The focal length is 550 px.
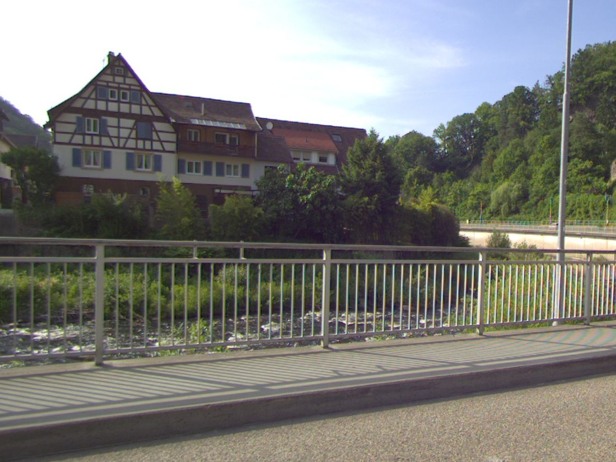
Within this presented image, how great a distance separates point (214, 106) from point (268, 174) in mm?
9152

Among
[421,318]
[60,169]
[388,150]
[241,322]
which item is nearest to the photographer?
[241,322]

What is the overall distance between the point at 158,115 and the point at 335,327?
151ft

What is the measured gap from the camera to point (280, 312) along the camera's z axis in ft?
21.6

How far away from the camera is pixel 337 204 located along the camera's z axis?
46.5 m

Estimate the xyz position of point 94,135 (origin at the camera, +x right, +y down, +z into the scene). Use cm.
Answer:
(-1684, -738, 4808)

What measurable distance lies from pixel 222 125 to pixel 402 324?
46927mm

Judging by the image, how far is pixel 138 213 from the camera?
4327cm

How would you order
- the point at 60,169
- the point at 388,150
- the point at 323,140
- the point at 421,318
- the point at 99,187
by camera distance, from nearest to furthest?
the point at 421,318 < the point at 99,187 < the point at 60,169 < the point at 388,150 < the point at 323,140

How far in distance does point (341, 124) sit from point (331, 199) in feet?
86.4

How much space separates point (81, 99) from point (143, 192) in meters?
9.08

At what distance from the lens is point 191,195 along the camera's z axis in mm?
46689

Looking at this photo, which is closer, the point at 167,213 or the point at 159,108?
the point at 167,213

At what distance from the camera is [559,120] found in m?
8.58

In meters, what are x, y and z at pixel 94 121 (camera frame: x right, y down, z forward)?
(-16.81, -8.49, 48.16)

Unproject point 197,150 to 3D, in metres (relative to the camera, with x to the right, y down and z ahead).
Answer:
(-9.50, -6.83, 51.43)

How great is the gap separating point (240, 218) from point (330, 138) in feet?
84.8

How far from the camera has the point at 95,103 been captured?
47.9 m

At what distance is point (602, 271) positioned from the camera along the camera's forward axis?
8567 mm

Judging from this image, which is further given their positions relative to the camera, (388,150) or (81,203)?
(388,150)

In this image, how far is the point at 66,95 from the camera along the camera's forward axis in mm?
46674

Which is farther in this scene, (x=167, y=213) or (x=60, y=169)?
(x=60, y=169)

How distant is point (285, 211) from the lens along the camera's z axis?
5462 cm
